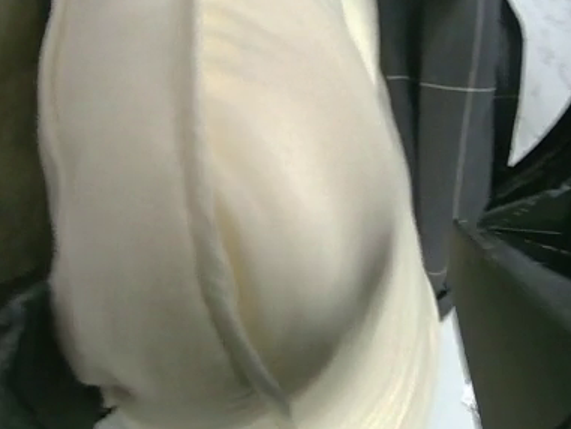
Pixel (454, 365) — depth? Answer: 472 mm
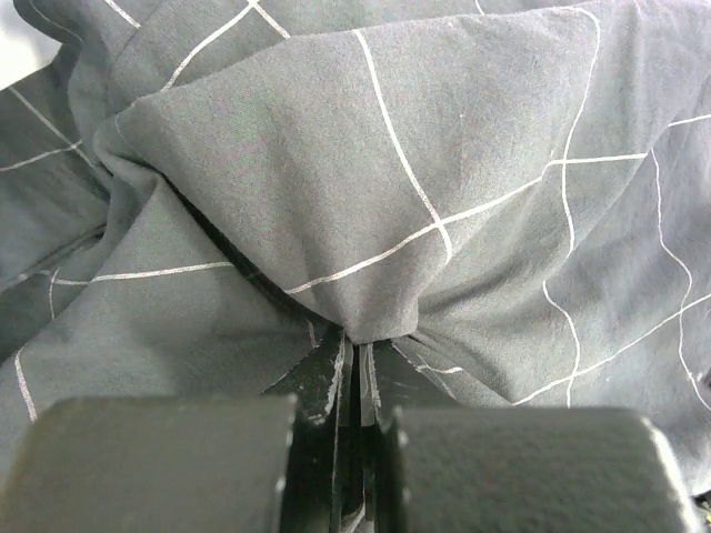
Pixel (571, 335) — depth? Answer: 169 mm
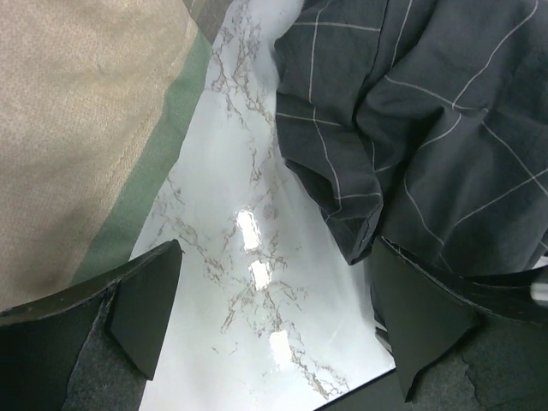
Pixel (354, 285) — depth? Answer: 292 mm
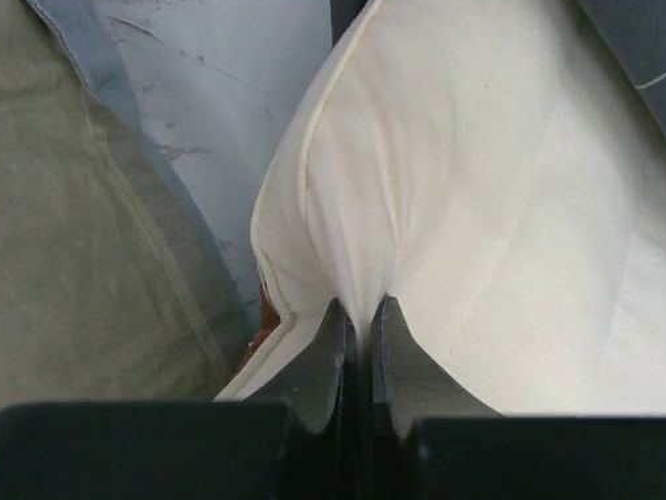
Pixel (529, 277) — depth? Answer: 177 mm
